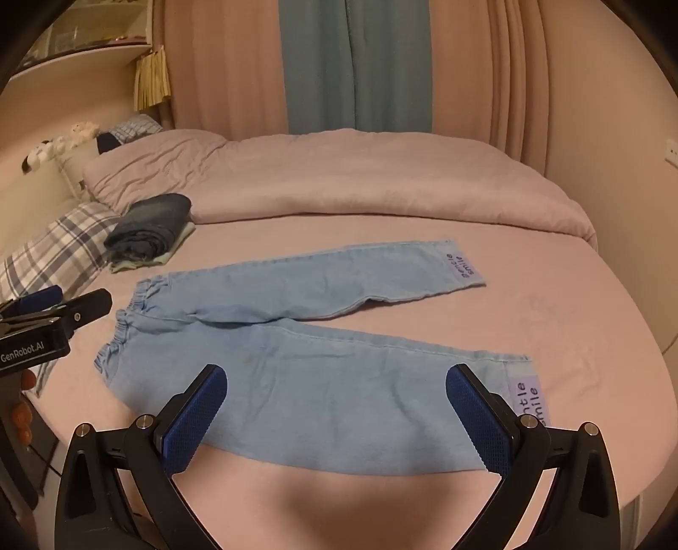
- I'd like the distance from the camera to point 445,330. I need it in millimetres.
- 345 mm
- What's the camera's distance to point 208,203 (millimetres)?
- 667 mm
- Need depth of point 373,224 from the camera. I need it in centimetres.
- 59.9 cm
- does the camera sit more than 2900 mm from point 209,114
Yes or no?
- no
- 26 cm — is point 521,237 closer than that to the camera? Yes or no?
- no
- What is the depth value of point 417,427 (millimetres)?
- 242 mm
